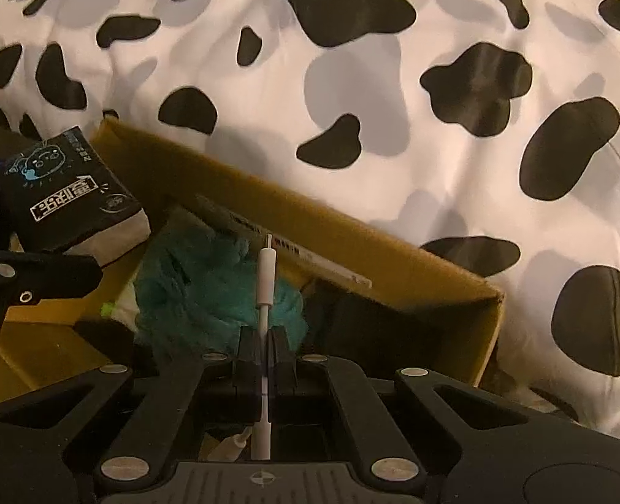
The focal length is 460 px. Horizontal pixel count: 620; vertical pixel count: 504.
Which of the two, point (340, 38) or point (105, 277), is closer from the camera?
point (340, 38)

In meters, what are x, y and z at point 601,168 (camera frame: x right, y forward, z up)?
(0.170, 0.224, 0.045)

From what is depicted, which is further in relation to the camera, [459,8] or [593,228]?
[459,8]

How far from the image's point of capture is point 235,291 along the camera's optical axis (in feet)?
0.88

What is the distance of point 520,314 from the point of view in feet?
0.82

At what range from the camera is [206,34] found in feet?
0.98

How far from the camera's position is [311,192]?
0.902 feet

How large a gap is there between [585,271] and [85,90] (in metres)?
0.40

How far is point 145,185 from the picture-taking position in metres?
0.32

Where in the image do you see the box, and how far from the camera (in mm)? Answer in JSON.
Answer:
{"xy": [482, 323], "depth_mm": 208}

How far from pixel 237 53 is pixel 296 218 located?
0.435 feet

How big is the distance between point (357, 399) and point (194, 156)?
19.8 cm

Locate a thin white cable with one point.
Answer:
[266, 280]

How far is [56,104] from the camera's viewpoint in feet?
1.19

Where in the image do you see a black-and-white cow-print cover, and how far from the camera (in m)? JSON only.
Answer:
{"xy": [390, 3], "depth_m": 0.290}

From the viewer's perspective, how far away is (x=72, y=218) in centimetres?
16.6

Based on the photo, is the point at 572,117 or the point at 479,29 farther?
the point at 479,29

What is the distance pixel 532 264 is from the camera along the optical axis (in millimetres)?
238

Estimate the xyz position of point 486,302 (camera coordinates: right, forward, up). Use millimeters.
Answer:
(85, 209, -25)

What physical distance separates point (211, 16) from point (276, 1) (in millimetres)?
50
